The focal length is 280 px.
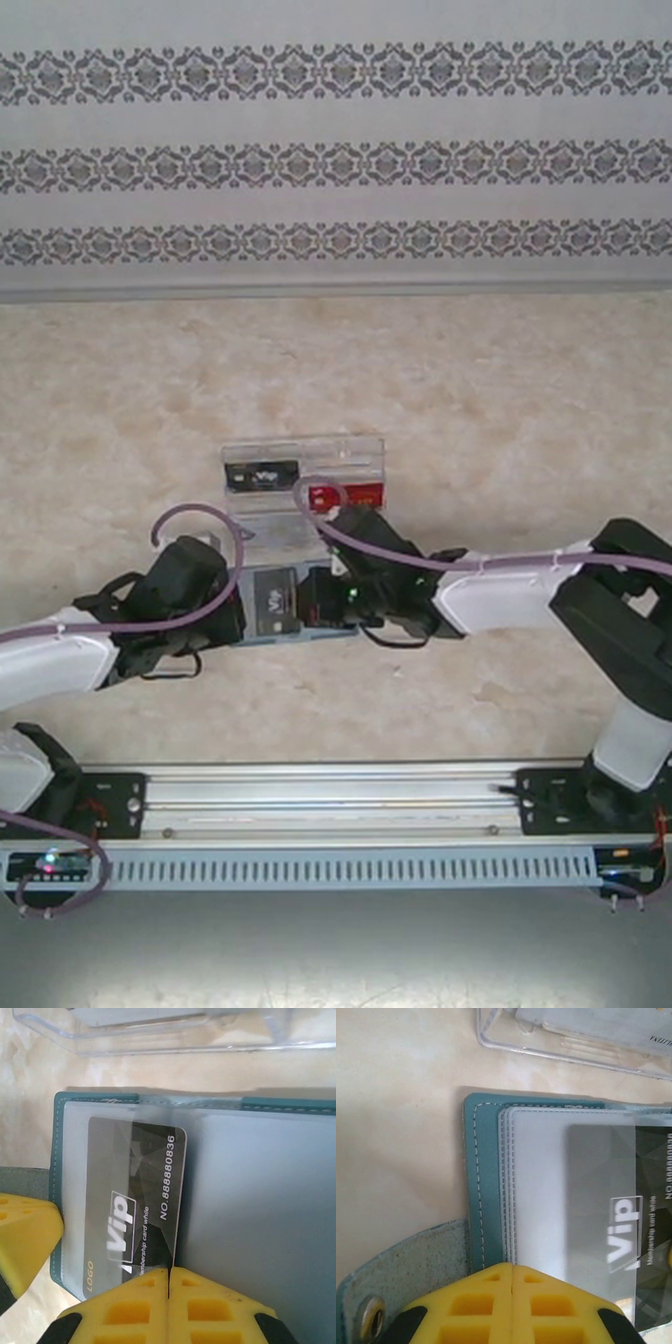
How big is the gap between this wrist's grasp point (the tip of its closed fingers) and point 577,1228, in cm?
3.0

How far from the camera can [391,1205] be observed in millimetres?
84

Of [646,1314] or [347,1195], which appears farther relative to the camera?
[646,1314]

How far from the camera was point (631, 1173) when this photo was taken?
0.350 feet

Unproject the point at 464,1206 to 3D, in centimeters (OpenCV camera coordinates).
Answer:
(-1.3, 1.0, 9.3)

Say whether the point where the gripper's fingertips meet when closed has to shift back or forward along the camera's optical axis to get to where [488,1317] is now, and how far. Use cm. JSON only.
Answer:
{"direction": "back", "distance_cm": 3.4}

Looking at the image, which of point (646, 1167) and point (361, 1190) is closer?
point (361, 1190)

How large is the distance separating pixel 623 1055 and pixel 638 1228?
76 mm

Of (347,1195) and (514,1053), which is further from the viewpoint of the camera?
(514,1053)

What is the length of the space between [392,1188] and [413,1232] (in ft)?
0.05

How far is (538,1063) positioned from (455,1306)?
0.287 feet

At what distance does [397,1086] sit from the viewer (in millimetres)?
85

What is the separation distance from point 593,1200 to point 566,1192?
1.2 cm

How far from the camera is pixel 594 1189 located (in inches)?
4.01

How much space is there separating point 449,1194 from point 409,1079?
0.04 metres

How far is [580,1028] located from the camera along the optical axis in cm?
11.0

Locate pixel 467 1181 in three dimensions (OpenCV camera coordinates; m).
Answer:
(-0.011, 0.002, 0.089)

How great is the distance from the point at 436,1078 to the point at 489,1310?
0.07 m

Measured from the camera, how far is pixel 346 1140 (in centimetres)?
8.0

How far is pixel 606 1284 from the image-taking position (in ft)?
0.35

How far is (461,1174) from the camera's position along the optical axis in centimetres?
9.3

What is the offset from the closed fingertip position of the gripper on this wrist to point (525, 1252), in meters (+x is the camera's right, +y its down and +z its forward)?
(0.004, -0.009, 0.000)

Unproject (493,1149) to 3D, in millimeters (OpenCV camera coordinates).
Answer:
(-3, -9, 90)

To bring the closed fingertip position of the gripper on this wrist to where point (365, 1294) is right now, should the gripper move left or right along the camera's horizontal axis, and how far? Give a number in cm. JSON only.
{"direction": "left", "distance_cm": 3.5}

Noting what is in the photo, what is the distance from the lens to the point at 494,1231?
0.295ft
